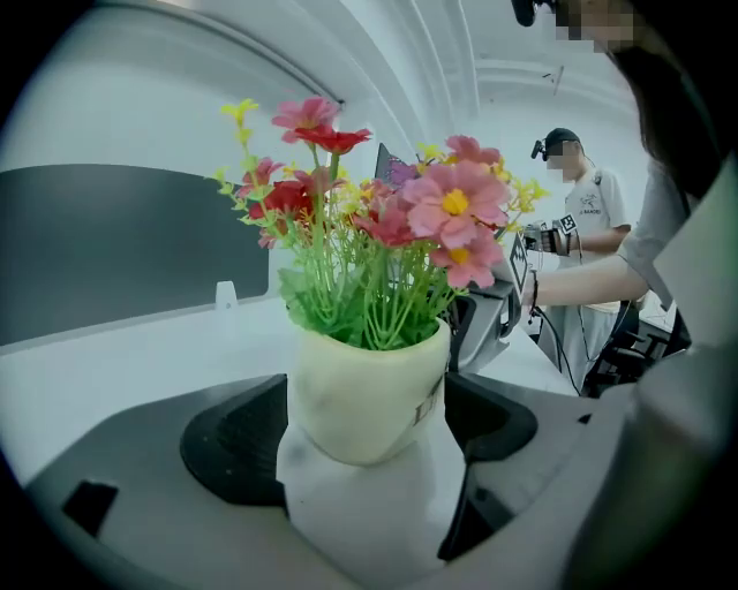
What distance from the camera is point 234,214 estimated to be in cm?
27.8

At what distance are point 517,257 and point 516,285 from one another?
0.028 meters

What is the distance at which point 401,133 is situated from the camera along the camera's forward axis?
3.373 feet

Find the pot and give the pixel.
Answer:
[367, 392]

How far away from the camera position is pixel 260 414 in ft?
0.168

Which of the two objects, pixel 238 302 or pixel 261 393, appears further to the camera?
pixel 238 302

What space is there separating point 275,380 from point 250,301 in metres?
0.366

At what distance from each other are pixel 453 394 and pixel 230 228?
1.364 ft

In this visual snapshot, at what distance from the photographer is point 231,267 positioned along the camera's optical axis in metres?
0.297

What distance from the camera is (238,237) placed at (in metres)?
0.297

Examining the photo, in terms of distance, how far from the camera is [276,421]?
6.1 centimetres

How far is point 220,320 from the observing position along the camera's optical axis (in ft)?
0.787

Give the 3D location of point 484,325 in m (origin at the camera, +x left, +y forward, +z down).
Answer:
(-0.083, 0.111, 0.023)

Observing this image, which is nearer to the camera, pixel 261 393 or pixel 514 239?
pixel 261 393

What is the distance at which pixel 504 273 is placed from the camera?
0.456 ft

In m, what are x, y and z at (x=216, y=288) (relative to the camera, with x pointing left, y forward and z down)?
(0.299, 0.274, -0.010)

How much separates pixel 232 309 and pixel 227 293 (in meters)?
0.034
